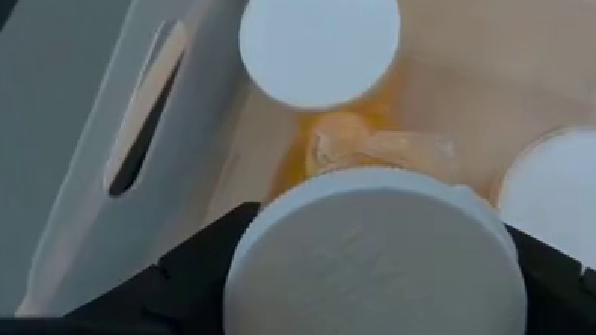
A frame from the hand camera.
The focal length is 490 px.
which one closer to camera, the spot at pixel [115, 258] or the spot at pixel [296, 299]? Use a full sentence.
Between the spot at pixel [115, 258] and the spot at pixel [296, 299], the one closer to the camera is the spot at pixel [296, 299].
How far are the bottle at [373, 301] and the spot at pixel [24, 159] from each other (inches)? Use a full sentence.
Measured point to point, the bottle at [373, 301] and the spot at pixel [24, 159] are 53.0 in apart.
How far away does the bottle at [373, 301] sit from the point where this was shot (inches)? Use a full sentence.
The bottle at [373, 301] lies at roughly 2.7 in from the camera.
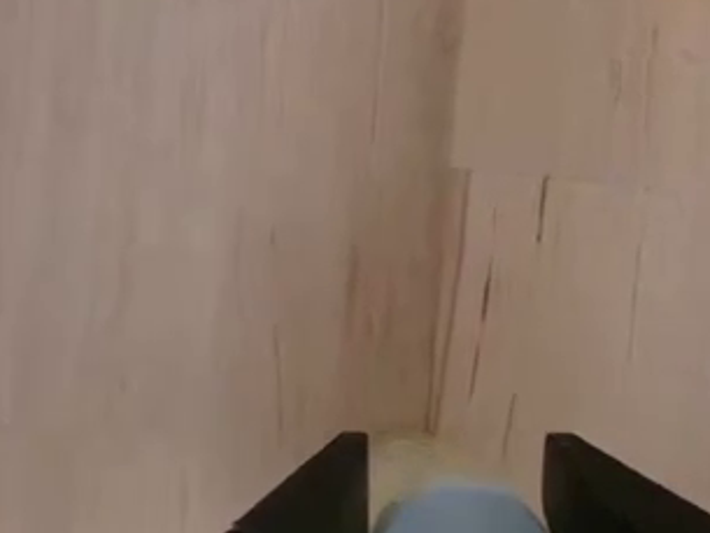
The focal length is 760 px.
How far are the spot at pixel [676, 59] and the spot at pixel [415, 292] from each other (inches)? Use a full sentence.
Measured point to point, the spot at pixel [676, 59] and the spot at pixel [415, 292] are 2.9 in apart.
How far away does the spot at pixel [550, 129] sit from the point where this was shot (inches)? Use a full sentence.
The spot at pixel [550, 129] lies at roughly 6.2 in from the camera.
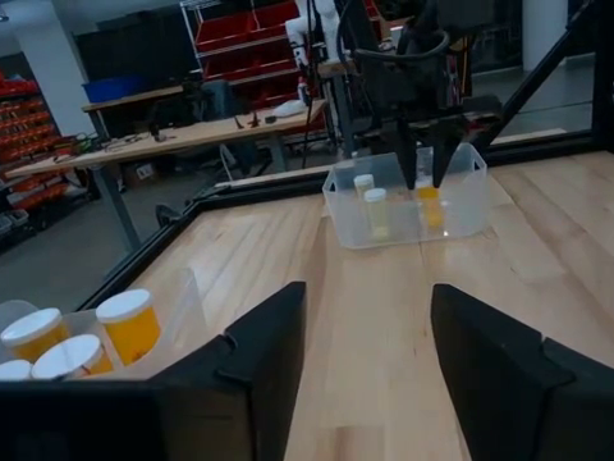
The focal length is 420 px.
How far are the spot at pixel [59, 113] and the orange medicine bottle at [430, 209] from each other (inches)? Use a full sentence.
Measured point to point, the spot at pixel [59, 113] and the orange medicine bottle at [430, 209] are 212.1 in apart.
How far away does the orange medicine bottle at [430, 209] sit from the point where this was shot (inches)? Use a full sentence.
The orange medicine bottle at [430, 209] lies at roughly 19.0 in from the camera.
